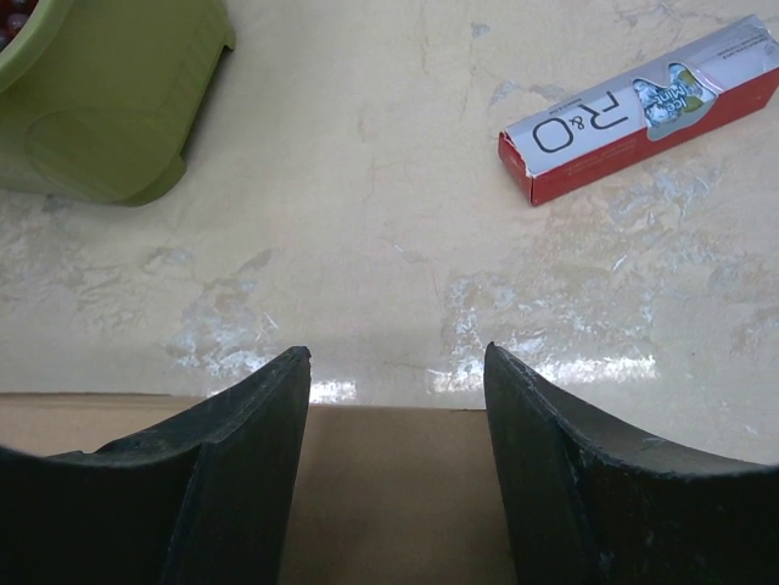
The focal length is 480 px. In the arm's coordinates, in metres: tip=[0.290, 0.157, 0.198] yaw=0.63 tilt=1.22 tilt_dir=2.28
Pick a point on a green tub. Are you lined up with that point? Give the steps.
Green tub: pixel (108, 109)
Spot straight below the gripper: (459, 415)
Error right in the picture ~ -0.228 m
Error up in the picture ~ 0.206 m
Picture right, in the arm's axes = (cos(yaw), sin(yaw)) = (cos(0.63), sin(0.63)) = (0.808, 0.589)
Picture up, in the arm's axes = (-sin(yaw), cos(yaw)) = (-0.589, 0.808)
Move = error right * picture right + error up * picture up = -0.228 * (0.808, 0.589) + 0.206 * (-0.589, 0.808) = (-0.306, 0.032) m
Target = tip + move = (0.290, 0.157) + (-0.306, 0.032) = (-0.016, 0.189) m
Distance to move = sqrt((-0.306)**2 + 0.032**2) = 0.308 m
Lined up (within 0.02 m)? 0.308 >= 0.02, so no
